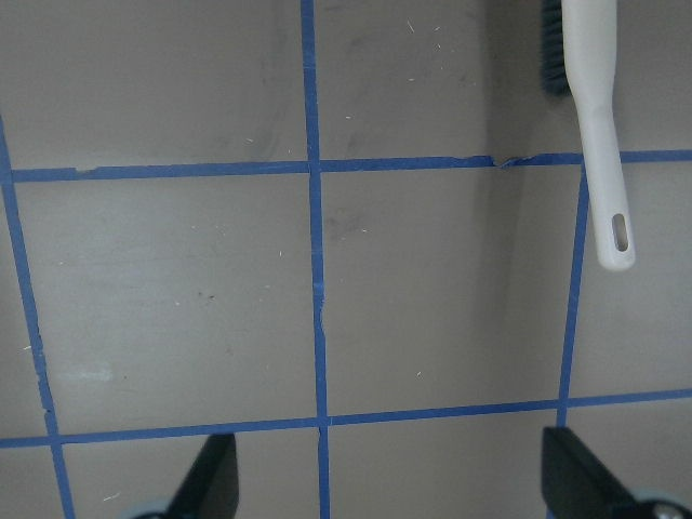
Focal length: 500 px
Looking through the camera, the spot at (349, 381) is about 46.7 centimeters away.
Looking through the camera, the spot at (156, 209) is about 41.1 centimeters away.
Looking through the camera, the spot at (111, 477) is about 47.0 centimeters away.
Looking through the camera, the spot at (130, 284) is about 42.5 centimeters away.
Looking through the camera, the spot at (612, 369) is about 49.1 centimeters away.
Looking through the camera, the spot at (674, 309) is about 48.1 centimeters away.
